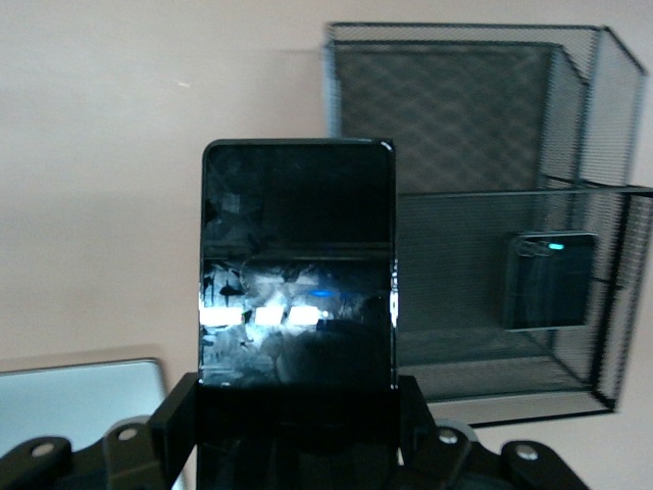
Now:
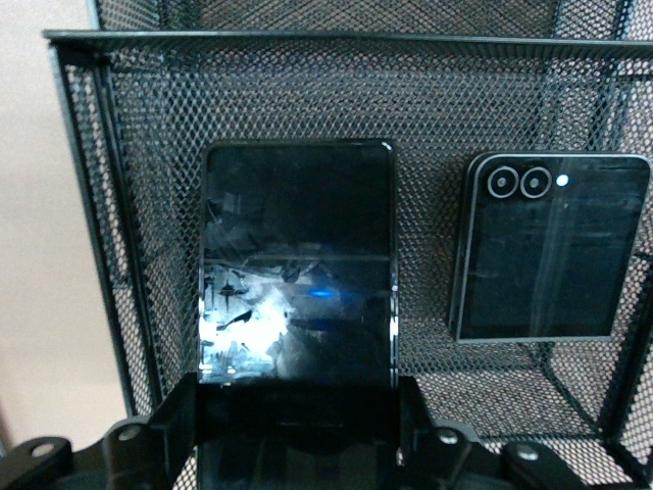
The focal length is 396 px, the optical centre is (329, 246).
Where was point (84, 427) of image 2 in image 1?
hidden
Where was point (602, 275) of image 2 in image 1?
[578, 291]
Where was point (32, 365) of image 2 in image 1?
hidden
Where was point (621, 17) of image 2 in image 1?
[579, 147]
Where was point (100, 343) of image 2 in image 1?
hidden
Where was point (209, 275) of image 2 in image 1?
moved
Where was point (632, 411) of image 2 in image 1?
[602, 370]
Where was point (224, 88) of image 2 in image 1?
hidden
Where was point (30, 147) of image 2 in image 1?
hidden
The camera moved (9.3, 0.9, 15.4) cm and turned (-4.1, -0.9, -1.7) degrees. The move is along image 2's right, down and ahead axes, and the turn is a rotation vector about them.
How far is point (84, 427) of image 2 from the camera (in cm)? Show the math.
Match in image 1: hidden, so can't triangulate
Estimated depth ≈ 34.6 cm
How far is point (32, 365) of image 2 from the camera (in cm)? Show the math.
Match in image 1: hidden, so can't triangulate
Estimated depth ≈ 32.2 cm
